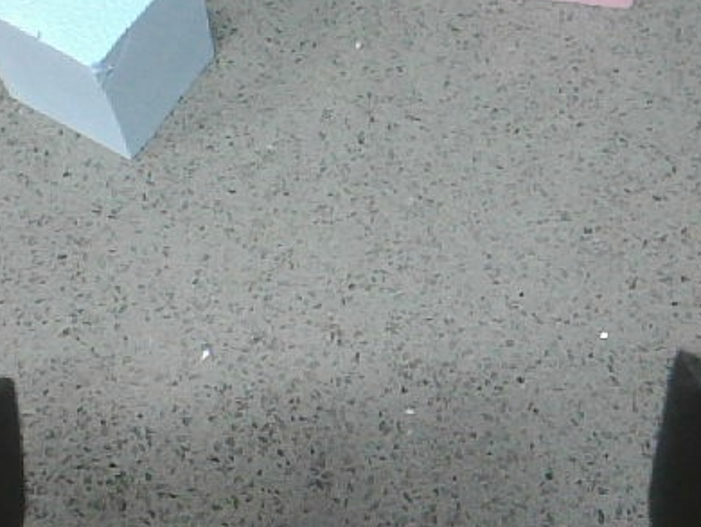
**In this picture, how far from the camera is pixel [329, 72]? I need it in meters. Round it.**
About 0.36 m

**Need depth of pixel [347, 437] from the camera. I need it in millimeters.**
About 301 mm

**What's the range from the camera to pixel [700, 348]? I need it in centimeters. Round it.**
About 32 cm

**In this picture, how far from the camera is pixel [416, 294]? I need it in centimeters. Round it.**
About 32 cm

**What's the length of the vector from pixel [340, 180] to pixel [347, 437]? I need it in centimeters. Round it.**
About 10 cm

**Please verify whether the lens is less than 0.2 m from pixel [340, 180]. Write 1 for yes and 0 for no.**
0

